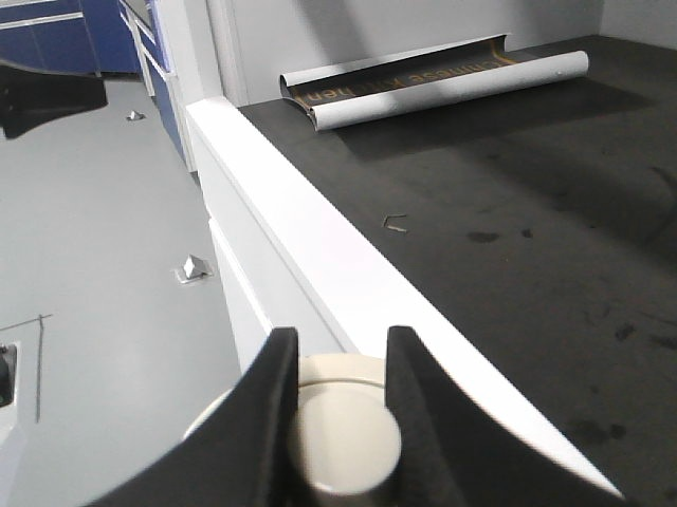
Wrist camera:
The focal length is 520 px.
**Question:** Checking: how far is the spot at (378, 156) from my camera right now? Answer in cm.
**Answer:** 59.9 cm

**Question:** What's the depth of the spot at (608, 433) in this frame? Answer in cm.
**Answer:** 27.5 cm

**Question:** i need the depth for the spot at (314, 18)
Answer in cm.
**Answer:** 78.4 cm

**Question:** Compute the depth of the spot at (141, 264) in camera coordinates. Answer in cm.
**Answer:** 198.6 cm

